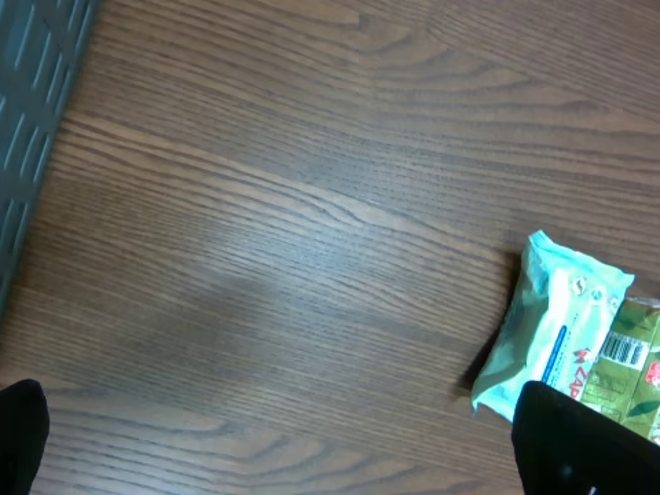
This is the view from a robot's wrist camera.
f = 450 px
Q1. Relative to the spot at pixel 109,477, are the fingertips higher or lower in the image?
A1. higher

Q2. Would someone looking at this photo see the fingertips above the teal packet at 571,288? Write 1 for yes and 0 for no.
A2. 0

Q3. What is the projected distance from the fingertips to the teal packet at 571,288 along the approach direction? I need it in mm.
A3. 172mm

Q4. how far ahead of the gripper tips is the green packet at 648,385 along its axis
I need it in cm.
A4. 15.2cm

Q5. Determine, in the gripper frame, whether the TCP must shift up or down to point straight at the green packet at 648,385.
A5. down

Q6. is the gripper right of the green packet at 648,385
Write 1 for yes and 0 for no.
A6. 0

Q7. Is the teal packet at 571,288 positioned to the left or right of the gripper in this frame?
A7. right

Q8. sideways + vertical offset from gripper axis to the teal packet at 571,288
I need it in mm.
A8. right: 190mm, down: 74mm

